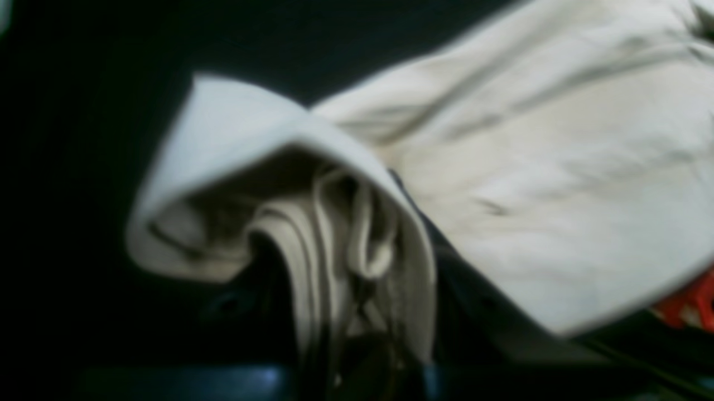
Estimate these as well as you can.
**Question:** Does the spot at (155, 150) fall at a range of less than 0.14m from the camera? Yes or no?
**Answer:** No.

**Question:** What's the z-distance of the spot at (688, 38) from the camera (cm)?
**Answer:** 20.1

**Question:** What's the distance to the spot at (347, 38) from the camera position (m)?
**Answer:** 0.215

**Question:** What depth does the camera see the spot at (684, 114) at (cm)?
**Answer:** 19.7

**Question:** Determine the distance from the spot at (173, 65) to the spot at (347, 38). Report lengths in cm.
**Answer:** 12.8

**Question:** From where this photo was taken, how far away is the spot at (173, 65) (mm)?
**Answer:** 218

